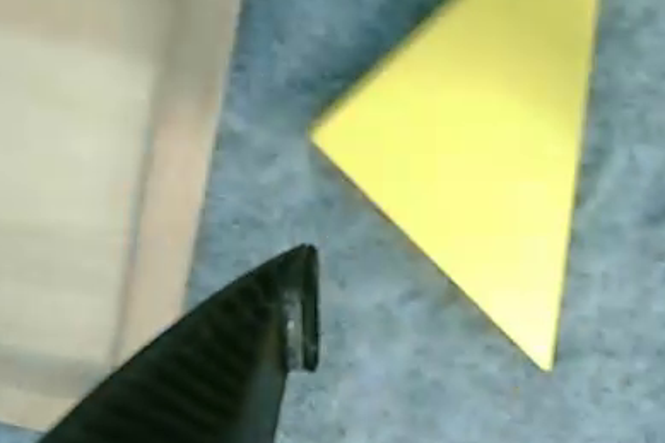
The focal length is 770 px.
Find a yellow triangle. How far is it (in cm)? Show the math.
Position in the image: (460, 135)
Opposite edges: (351, 90), (582, 120)
Span in the image = √((582 - 351)² + (120 - 90)²) = 233 px
Real span ≈ 4.2 cm
Depth = focal length × real span / span in the image = 770 × 4.2 / 233 = 13.9 cm
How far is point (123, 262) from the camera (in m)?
0.156
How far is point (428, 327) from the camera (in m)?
0.163
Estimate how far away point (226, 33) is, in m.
0.137
